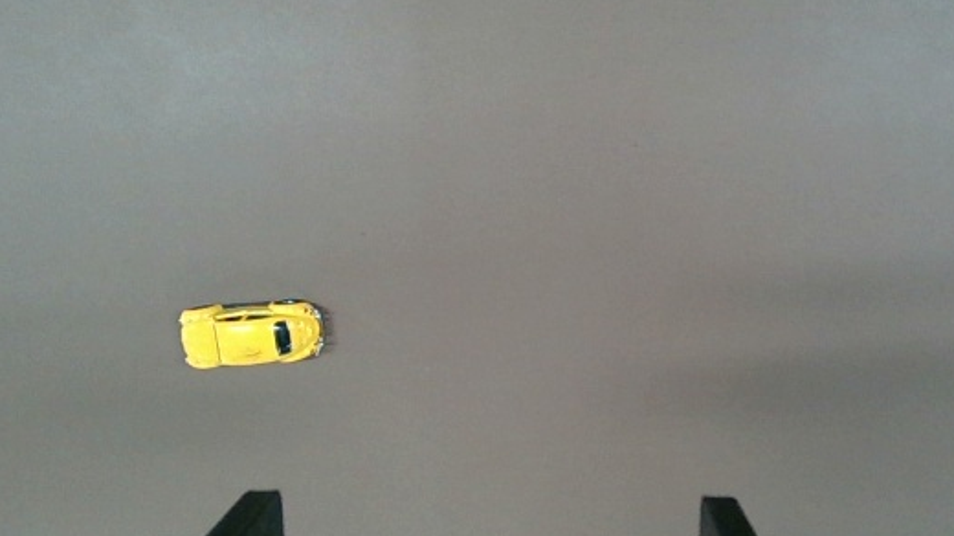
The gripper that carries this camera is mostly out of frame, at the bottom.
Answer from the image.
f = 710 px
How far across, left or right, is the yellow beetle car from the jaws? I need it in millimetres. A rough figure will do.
Left by 201 millimeters.
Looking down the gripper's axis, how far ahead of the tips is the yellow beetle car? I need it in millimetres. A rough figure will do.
357 millimeters.
